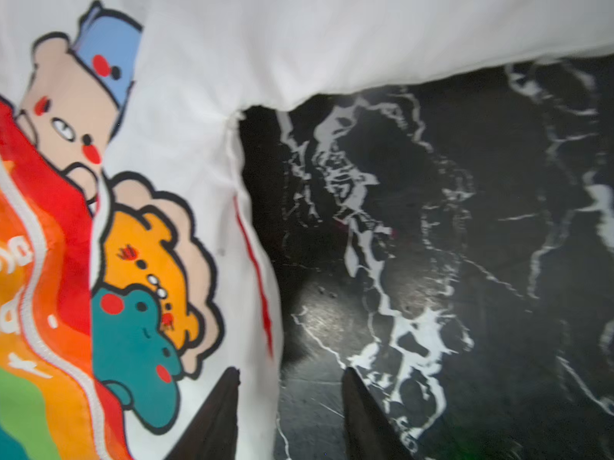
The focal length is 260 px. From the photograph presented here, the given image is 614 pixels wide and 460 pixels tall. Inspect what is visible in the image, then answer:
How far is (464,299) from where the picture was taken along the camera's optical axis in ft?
0.454

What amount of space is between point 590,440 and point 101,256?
10.93 inches

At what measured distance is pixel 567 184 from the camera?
12.6cm

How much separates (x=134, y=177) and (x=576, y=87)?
213 mm

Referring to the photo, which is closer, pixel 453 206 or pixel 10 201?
pixel 453 206

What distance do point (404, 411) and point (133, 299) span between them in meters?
0.148

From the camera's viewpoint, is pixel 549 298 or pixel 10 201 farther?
pixel 10 201

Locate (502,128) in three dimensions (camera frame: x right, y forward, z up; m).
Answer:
(0.090, 0.126, 0.044)

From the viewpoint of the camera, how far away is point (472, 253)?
5.32 inches

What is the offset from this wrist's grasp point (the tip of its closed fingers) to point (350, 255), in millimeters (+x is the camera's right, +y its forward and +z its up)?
(29, 50, 38)

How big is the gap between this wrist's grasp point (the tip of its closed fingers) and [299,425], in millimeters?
93

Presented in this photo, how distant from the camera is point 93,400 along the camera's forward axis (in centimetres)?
16.3

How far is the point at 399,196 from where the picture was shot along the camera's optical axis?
136 millimetres

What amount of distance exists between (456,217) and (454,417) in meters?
0.104

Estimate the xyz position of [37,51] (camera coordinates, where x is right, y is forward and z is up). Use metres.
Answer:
(-0.155, 0.139, 0.096)

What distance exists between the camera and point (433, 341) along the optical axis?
144 millimetres

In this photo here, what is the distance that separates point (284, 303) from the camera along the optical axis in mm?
153

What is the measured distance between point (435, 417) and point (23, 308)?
273 mm

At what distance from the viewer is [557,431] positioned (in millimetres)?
140

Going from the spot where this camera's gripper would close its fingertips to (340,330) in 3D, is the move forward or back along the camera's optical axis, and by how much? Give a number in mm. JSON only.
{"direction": "forward", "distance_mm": 56}

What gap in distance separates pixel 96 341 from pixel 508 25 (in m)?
0.257

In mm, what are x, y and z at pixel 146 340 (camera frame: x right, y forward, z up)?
(-95, 146, -61)

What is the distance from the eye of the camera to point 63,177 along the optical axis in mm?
151

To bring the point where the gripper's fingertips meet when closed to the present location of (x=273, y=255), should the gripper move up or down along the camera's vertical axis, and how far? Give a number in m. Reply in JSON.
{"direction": "up", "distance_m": 0.038}

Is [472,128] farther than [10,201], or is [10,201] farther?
[10,201]
